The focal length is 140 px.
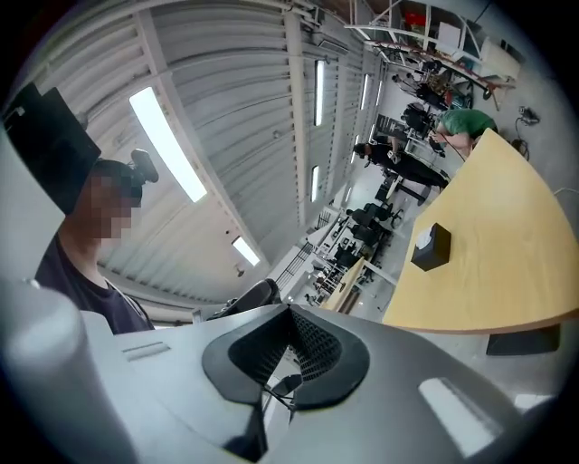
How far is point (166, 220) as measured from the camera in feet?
4.692

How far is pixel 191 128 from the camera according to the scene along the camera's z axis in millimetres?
1000

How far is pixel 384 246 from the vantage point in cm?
354.0

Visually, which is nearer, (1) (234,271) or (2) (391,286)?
(2) (391,286)

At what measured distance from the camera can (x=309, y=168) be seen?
3461 mm

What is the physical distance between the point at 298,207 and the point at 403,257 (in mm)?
3112

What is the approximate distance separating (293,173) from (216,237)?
2.250 m

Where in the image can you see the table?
(507, 272)

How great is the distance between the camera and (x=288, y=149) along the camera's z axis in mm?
2548

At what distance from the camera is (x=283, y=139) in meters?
2.305

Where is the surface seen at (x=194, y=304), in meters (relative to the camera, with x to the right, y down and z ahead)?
(-2.008, 1.448, 2.339)

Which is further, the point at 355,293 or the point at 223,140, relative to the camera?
the point at 355,293

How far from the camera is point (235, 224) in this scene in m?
2.346

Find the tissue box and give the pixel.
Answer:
[431,246]

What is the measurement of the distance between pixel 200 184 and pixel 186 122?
66.1 cm

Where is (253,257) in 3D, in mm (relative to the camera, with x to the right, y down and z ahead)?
(-798, 508, 2923)

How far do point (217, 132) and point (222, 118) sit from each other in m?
0.195

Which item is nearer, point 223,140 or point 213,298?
point 223,140

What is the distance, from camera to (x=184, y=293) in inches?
86.85
